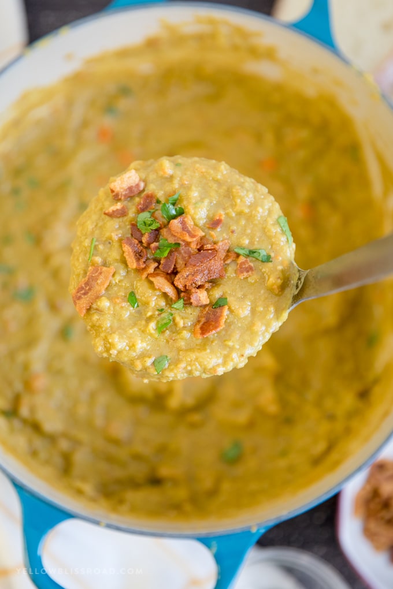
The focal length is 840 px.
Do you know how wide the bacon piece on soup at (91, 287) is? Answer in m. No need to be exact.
0.01 m or so.

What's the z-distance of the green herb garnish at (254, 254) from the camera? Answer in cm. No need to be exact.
The depth is 32 cm.

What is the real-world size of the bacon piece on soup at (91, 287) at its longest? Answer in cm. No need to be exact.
That's around 2 cm.

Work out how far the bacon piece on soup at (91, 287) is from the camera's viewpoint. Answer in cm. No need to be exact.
Its depth is about 32 cm.

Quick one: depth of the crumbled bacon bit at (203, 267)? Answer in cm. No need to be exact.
About 32 cm from the camera.

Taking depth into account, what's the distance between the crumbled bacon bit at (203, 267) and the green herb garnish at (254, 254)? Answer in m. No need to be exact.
~0.02 m

